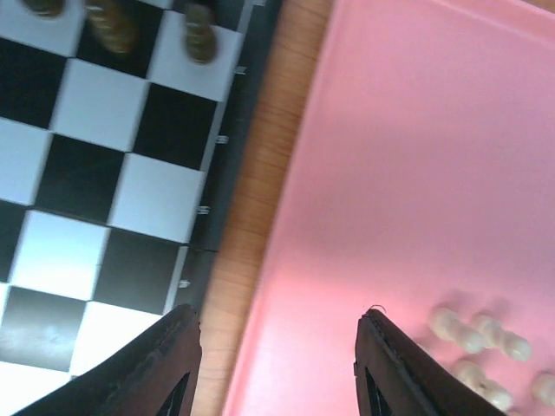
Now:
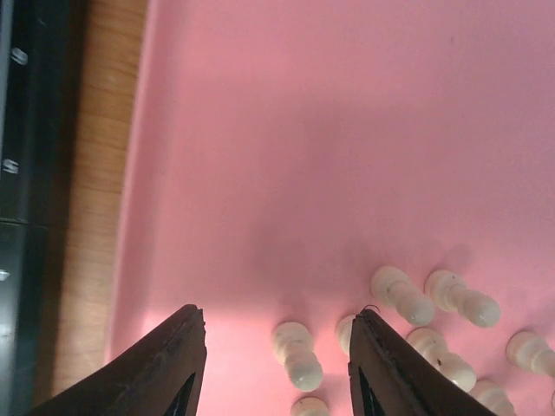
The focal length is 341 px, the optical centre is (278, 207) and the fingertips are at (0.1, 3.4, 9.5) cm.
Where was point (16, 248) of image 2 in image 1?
[200, 266]
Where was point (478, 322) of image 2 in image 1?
[514, 356]
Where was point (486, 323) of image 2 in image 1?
[520, 357]
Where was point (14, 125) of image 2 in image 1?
[211, 182]
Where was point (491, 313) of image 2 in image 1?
[524, 349]
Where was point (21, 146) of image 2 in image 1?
[214, 196]
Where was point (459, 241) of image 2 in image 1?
[499, 293]
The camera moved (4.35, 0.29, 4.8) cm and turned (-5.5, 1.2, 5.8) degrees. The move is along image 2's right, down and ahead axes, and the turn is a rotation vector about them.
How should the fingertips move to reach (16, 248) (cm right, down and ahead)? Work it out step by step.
Same point in image 1: (200, 266)
Lens distortion: small
With the camera's turn undone = (200, 266) rotated by (5.5, -1.2, -5.8) degrees = (198, 241)
Disparity in x = 198 − 16 = 182 px
Pixels from centre = 198 − 278 = -80 px
Depth = (focal length × move right − pixels from centre × move ahead) / disparity = (341 × 4.35 − (-80) × 4.8) / 182 = (1483.35 − (-384)) / 182 = 1867.35 / 182 = 10.3 cm
Right of the camera = (x − centre x) × depth / focal length = (16 − 278) × 10.3 / 341 = -7.9 cm
Down from the camera = (y − centre y) × depth / focal length = (248 − 207) × 10.3 / 341 = 1.2 cm
From the fingertips = (right, down, depth) − fingertips = (-7.9, 1.2, 10.3) − (0.1, 3.4, 9.5) = (-8.0, -2.2, 0.8) cm
If I closed now, would that point be between the fingertips? no
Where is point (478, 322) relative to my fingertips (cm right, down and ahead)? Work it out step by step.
Same point in image 1: (514, 356)
Lens distortion: small, but the point shifts too little to triangulate reliably
Estimated depth ≈ 11.7 cm
Right of the camera = (x − centre x) × depth / focal length = (478 − 278) × 11.7 / 341 = 6.9 cm
Down from the camera = (y − centre y) × depth / focal length = (322 − 207) × 11.7 / 341 = 3.9 cm
From the fingertips = (right, down, depth) − fingertips = (6.9, 3.9, 11.7) − (0.1, 3.4, 9.5) = (6.8, 0.5, 2.2) cm
If I closed now, would that point be between the fingertips? no
